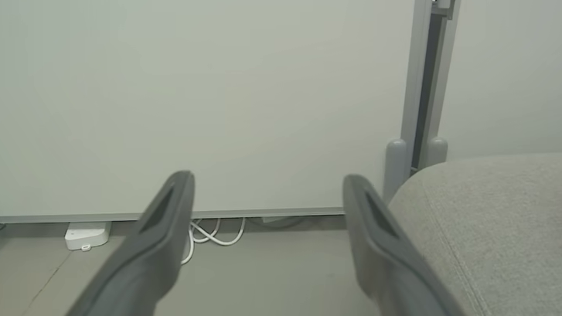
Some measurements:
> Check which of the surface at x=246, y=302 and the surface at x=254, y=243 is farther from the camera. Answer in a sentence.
Ranking the surface at x=246, y=302 and the surface at x=254, y=243 by depth, the farther comes out as the surface at x=254, y=243.
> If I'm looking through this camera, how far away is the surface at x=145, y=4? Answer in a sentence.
The surface at x=145, y=4 sits 653 mm from the camera.
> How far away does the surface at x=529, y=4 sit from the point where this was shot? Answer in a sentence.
The camera is separated from the surface at x=529, y=4 by 641 mm.
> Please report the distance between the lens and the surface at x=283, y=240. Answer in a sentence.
Seen from the camera, the surface at x=283, y=240 lies at a depth of 872 mm.
